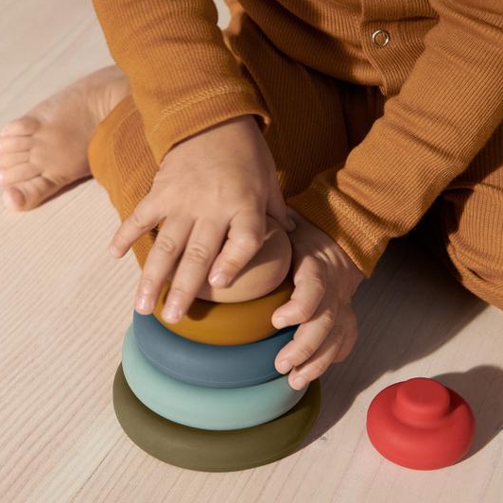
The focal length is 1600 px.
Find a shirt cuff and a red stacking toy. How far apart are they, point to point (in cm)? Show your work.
Shirt cuff: at (203, 115), depth ~ 80.1 cm
Red stacking toy: at (421, 424), depth ~ 79.6 cm
Offset in the image plane ~ 18.7 cm
Depth offset = 80.1 - 79.6 = 0.5 cm
Straight-line distance = sqrt(offset in the image plane**2 + depth offset**2) = sqrt(18.7**2 + 0.5**2) = 18.7 cm
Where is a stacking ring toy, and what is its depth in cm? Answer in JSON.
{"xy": [214, 441], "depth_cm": 80.3}
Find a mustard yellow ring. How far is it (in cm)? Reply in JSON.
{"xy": [228, 317], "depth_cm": 78.9}
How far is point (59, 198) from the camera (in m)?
1.013
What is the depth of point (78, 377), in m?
0.868
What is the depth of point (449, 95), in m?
0.828
